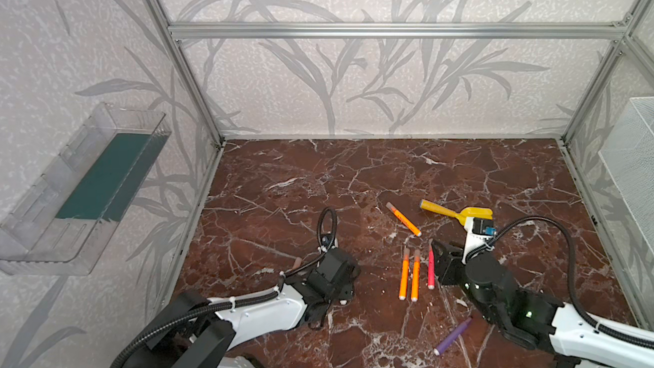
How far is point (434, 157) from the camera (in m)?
1.187
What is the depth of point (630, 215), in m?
0.814
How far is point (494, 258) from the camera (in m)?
0.607
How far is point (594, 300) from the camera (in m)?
0.894
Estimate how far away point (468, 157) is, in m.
1.191
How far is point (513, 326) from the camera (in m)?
0.590
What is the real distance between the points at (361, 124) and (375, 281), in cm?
54.1
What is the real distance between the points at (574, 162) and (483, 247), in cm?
74.9
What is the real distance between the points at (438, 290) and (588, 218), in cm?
50.1
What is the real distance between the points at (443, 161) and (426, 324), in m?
0.511
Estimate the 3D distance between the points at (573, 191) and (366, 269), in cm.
67.0
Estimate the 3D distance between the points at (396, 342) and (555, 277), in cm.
43.6
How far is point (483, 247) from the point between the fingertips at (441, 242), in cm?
14.0
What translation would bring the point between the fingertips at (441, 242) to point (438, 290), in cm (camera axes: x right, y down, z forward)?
0.9, 13.8, 10.3
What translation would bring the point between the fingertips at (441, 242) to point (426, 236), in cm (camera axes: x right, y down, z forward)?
-0.6, 2.3, 20.2
